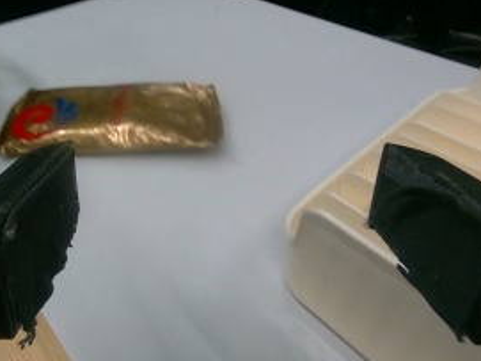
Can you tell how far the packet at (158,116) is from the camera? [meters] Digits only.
0.340
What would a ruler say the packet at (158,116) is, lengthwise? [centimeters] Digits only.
19.6
